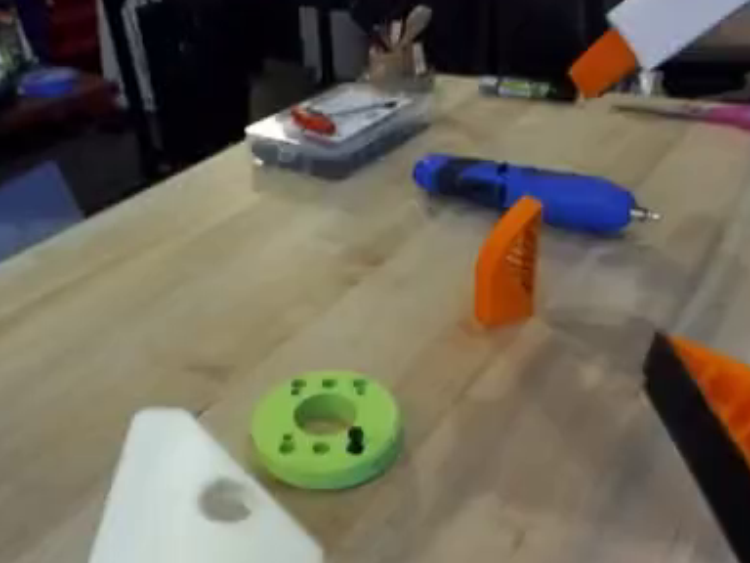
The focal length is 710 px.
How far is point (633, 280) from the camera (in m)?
0.550
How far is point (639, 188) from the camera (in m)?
0.680
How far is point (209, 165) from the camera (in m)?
0.825
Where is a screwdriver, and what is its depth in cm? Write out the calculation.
Position in the image: (588, 204)
Edge pixels: (415, 178), (658, 215)
Apparent size = √((658 - 415)² + (215 - 178)²) = 246 px
True size ≈ 22.0 cm
Distance from the camera = focal length × true size / apparent size = 710 × 22.0 / 246 = 63.5 cm
